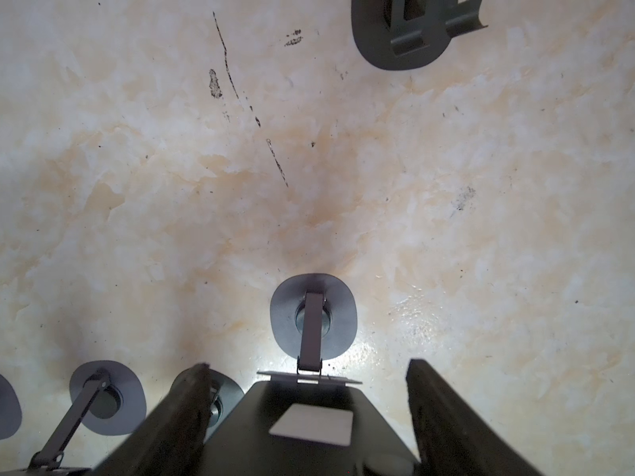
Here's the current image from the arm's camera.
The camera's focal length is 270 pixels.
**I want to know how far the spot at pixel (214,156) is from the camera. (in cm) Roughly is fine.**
23

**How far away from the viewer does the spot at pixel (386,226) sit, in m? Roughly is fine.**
0.24

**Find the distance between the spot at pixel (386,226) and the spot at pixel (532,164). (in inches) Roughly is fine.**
5

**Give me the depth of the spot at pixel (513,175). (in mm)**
230

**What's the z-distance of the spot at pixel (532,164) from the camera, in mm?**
228

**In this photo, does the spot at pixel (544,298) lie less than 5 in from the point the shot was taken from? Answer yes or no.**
No

